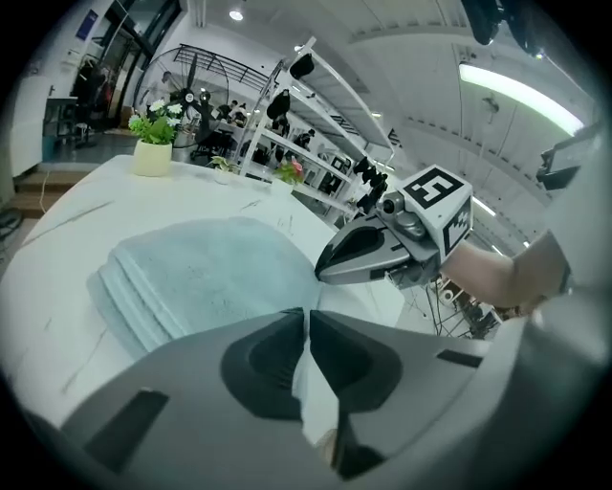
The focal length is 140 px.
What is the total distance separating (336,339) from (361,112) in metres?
2.18

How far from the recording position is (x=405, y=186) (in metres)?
0.15

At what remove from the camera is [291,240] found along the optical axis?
1.025 ft

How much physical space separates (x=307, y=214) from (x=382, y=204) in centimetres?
36.3

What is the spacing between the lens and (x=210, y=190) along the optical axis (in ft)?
1.04

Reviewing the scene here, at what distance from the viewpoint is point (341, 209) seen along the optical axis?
7.297 feet

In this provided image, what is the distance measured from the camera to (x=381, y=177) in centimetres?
203.9

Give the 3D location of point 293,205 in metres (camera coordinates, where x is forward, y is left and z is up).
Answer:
(0.532, 0.045, 0.136)

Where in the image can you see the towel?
[201, 268]

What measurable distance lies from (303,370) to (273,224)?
287 millimetres

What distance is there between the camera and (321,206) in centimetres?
320.1

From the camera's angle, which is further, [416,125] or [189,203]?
[416,125]

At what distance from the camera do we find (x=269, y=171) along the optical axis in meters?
1.48

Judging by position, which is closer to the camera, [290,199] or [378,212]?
[378,212]

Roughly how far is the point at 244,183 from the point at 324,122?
1452 mm

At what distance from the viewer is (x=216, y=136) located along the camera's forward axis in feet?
5.83

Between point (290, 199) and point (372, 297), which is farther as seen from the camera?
point (290, 199)

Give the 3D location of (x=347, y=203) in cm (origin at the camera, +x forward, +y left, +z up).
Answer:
(276.0, -84.4, 75.9)
